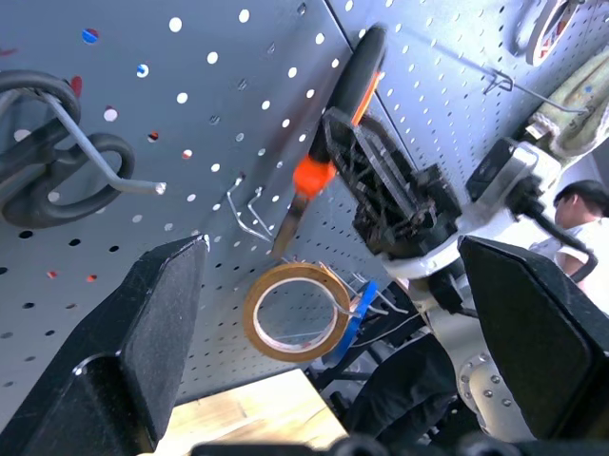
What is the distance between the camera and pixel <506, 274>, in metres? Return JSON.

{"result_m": 0.086}

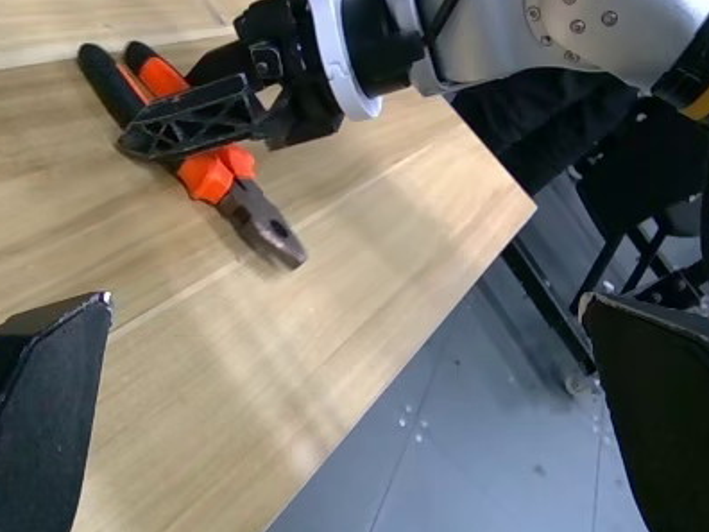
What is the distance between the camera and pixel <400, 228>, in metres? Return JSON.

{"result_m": 0.483}

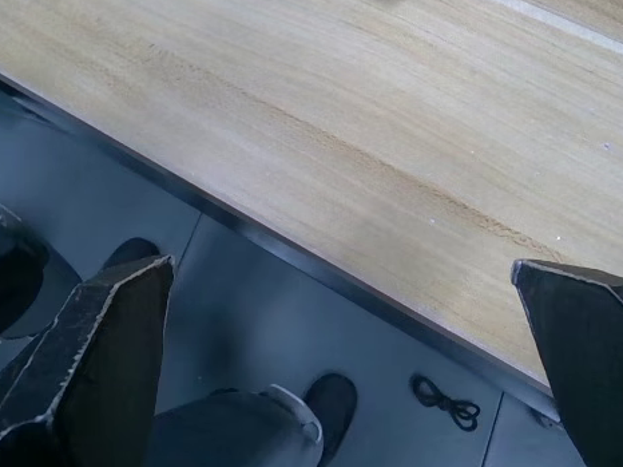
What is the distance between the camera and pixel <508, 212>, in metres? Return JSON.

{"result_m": 0.171}

